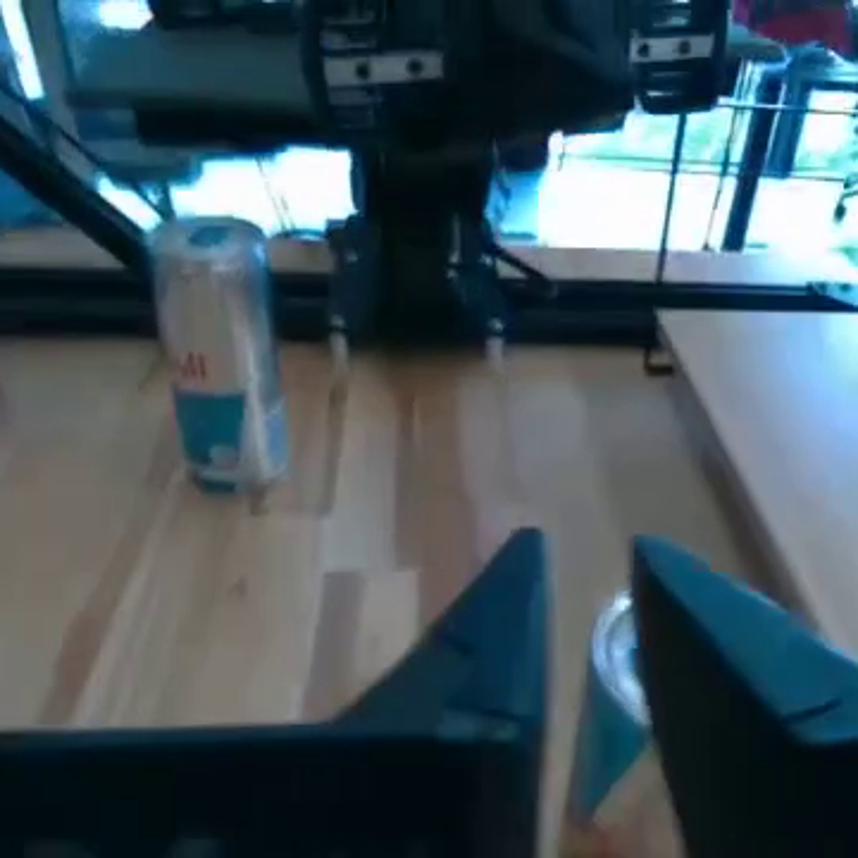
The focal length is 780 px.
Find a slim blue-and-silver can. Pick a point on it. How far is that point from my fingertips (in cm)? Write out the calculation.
Where the fingertips would meet: pixel (609, 562), depth ≈ 10.9 cm
Slim blue-and-silver can: pixel (203, 249), depth ≈ 34.2 cm
Ahead = object depth - fingertip depth = 34.2 - 10.9 = 23.3 cm
Right of the fingertips ≈ -15.7 cm
Down from the fingertips ≈ -9.9 cm
Total distance = √(ahead² + right² + down²) = √(23.3² + (-15.7)² + (-9.9)²) = 29.8 cm
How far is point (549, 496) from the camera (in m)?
0.432
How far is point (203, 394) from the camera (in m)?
0.368
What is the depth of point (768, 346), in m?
0.501
